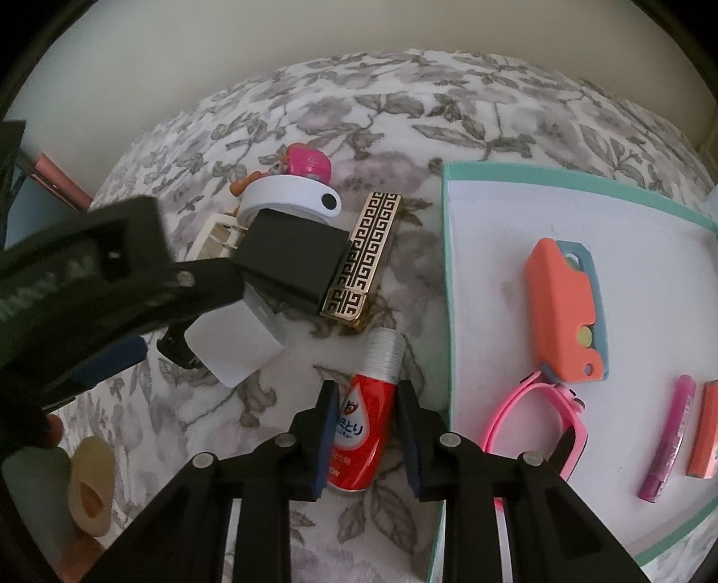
Q1. Looking at this photo, what's the depth of the spot at pixel (542, 439)? Reply in plain English.
A1. The spot at pixel (542, 439) has a depth from the camera of 10.3 cm.

Q2. Looking at this photo, what's the depth of the spot at pixel (534, 310)? Reply in plain English.
A2. The spot at pixel (534, 310) has a depth from the camera of 11.3 cm.

Q3. Looking at this photo, what's the depth of the spot at pixel (286, 135)? Reply in plain English.
A3. The spot at pixel (286, 135) has a depth from the camera of 21.3 cm.

Q4. Looking at this photo, what's the depth of the spot at pixel (485, 209)? Reply in plain English.
A4. The spot at pixel (485, 209) has a depth from the camera of 14.4 cm.

Q5. Looking at this photo, what's the depth of the spot at pixel (273, 139)? Reply in plain English.
A5. The spot at pixel (273, 139) has a depth from the camera of 21.7 cm.

Q6. Looking at this photo, what's the depth of the spot at pixel (273, 316)? Reply in plain English.
A6. The spot at pixel (273, 316) has a depth from the camera of 14.9 cm.

Q7. How far is the spot at pixel (474, 208) from me, looking through this camera? Reply in plain English.
A7. The distance from the camera to the spot at pixel (474, 208) comes out to 14.6 cm.

